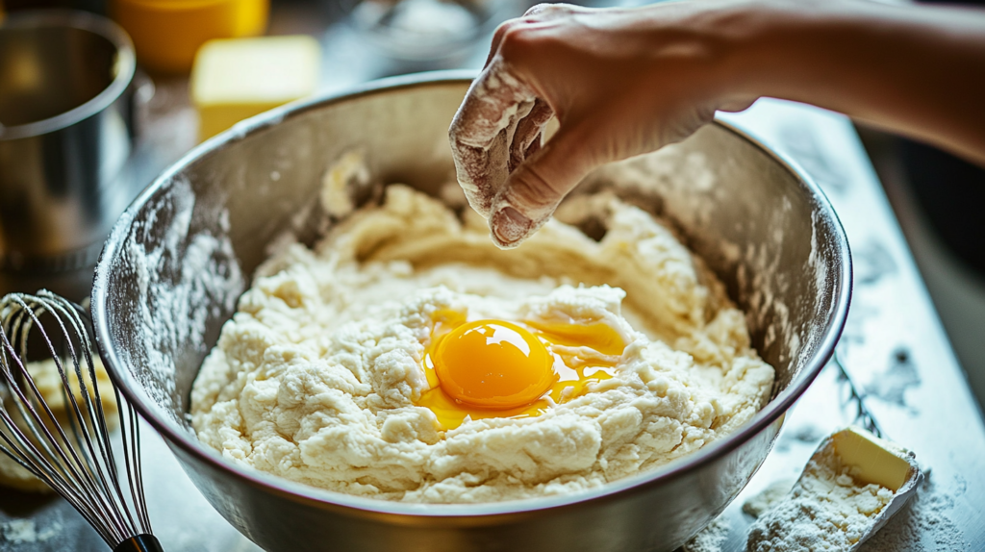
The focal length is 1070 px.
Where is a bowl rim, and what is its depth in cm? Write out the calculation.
Location: (451, 513)
Edges: (96, 324), (818, 371)
Size in the image = √((818 - 96)² + (371 - 324)²) = 724 px
Real size ≈ 22.2 cm
Distance from the camera = focal length · real size / size in the image = 1070 · 22.2 / 724 = 32.8 cm
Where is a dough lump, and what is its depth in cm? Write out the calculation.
Location: (376, 331)
Edges: (199, 374), (746, 338)
Size in the image = √((746 - 199)² + (374 - 338)²) = 548 px
Real size ≈ 21.5 cm
Distance from the camera = focal length · real size / size in the image = 1070 · 21.5 / 548 = 42.0 cm
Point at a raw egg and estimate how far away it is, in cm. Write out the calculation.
Location: (512, 366)
Edges: (427, 376), (624, 346)
Size in the image = √((624 - 427)² + (376 - 346)²) = 199 px
Real size ≈ 7.6 cm
Distance from the camera = focal length · real size / size in the image = 1070 · 7.6 / 199 = 40.9 cm
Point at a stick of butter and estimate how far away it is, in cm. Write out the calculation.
Location: (250, 78)
Edges: (192, 100), (320, 51)
Size in the image = √((320 - 192)² + (100 - 51)²) = 137 px
Real size ≈ 7.5 cm
Distance from the camera = focal length · real size / size in the image = 1070 · 7.5 / 137 = 58.6 cm
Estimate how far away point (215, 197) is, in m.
0.445
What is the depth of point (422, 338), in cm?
42.1
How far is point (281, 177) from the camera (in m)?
0.470
